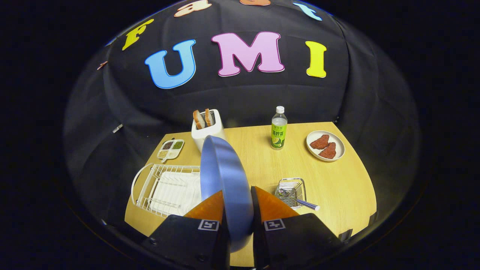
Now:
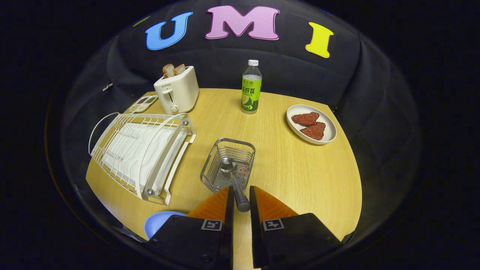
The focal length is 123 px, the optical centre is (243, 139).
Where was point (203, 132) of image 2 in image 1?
[250, 173]
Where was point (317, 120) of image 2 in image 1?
[328, 141]
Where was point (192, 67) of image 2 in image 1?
[216, 111]
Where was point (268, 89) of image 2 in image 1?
hidden
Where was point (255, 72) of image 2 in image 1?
[282, 117]
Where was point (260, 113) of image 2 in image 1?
[286, 147]
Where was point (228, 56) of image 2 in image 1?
[242, 94]
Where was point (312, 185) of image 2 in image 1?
[336, 192]
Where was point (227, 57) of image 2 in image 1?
[241, 95]
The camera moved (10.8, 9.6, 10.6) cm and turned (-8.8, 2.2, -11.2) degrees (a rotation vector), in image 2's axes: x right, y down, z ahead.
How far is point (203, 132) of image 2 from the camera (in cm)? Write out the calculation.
Same point in image 1: (250, 173)
Lens distortion: too large to triangulate
Depth by eye ≈ 34.6 cm
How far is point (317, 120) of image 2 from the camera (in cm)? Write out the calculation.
Same point in image 1: (328, 141)
Lens distortion: too large to triangulate
Depth by eye ≈ 39.4 cm
